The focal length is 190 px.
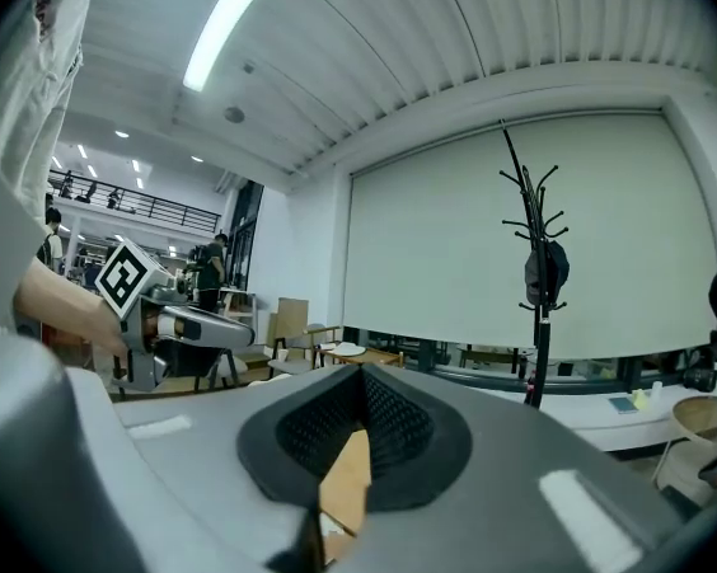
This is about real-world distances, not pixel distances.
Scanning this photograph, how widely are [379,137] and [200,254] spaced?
2.79m

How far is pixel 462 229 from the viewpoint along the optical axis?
1347 mm

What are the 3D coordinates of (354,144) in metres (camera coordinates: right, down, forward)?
(-0.053, -1.512, 1.743)

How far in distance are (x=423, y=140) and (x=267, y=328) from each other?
298.8 cm

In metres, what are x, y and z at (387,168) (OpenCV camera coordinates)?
(0.306, -1.264, 1.834)

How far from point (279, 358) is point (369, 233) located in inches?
58.32

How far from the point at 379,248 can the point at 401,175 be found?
0.78 metres

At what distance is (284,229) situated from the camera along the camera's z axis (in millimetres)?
2659

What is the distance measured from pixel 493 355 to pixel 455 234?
1551 millimetres

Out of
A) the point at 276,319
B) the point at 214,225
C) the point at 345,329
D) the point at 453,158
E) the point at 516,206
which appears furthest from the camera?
the point at 214,225

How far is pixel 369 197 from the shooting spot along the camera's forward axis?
196.2 centimetres

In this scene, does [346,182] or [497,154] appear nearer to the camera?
[497,154]

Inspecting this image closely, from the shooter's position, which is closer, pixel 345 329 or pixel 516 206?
pixel 516 206

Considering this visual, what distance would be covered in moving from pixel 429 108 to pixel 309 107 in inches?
45.09

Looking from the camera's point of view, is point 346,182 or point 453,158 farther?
point 346,182

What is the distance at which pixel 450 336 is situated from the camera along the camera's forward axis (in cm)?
136.0

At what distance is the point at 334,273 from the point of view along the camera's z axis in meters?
1.98

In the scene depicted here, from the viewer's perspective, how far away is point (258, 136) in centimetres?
175.0

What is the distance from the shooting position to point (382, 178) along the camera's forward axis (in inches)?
73.52

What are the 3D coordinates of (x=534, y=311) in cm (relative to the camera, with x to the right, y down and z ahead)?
(114.2, 19.0, 99.6)

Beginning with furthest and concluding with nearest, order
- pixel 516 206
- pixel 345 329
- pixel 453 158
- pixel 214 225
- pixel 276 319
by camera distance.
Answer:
pixel 214 225
pixel 276 319
pixel 345 329
pixel 453 158
pixel 516 206

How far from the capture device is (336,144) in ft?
6.33

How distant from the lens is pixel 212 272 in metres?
2.36
